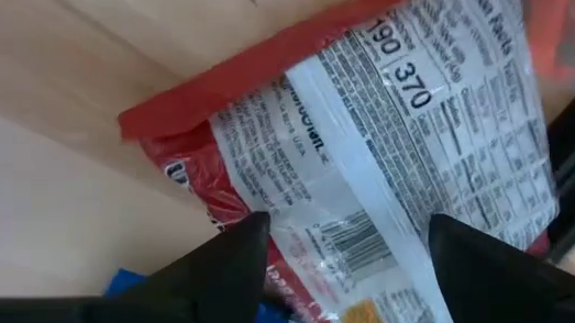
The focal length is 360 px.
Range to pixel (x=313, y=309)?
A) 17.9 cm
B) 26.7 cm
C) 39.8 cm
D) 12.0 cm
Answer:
D
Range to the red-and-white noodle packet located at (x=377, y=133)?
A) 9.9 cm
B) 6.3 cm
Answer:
A
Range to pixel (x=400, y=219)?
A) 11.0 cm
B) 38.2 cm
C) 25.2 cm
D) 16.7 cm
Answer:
A
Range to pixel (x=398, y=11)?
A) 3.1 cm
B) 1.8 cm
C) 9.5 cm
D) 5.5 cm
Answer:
C
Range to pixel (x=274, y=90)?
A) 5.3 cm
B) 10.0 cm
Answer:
B
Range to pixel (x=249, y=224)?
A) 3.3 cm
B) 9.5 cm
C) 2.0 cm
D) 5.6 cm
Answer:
B
